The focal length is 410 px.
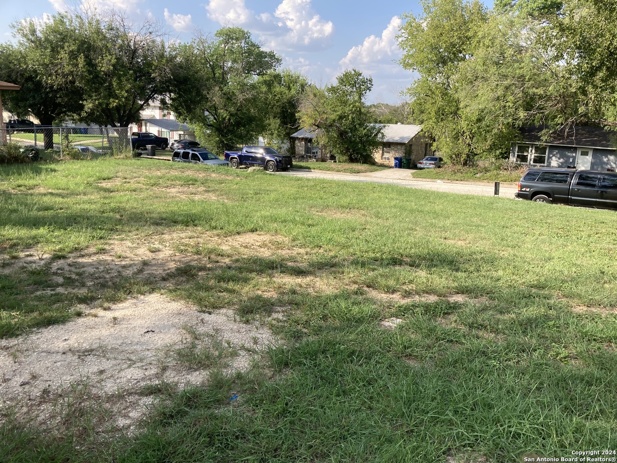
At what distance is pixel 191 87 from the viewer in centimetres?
3053

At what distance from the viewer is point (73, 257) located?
6246 mm

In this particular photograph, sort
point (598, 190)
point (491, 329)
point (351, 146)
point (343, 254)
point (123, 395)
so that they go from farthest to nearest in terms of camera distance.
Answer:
point (351, 146) → point (598, 190) → point (343, 254) → point (491, 329) → point (123, 395)

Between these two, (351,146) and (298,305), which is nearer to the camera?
(298,305)

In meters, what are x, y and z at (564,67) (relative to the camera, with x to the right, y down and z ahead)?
(7.46, -4.80, 12.02)

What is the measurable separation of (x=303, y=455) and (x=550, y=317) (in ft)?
10.9

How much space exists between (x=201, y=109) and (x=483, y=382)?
35432 mm

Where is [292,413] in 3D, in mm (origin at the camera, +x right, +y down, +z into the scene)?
(-111, 1253, 2842)

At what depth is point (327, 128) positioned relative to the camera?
39625mm

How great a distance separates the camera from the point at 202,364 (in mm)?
3445

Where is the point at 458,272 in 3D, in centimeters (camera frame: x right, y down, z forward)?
(219, 60, 601)

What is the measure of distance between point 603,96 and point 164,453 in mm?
12488

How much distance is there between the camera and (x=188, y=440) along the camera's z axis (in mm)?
2553

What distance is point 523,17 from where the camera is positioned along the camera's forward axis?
979 inches

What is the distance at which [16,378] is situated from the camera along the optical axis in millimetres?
3178

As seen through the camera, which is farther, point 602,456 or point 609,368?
point 609,368

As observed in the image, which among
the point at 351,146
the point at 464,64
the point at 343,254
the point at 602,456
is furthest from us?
the point at 351,146

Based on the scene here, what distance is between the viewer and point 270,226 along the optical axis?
8.70 meters

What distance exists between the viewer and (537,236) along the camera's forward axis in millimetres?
9039

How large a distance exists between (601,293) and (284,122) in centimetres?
4644

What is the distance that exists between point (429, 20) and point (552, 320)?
119 ft

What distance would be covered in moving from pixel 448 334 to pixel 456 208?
9.46 metres

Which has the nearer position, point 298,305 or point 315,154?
point 298,305
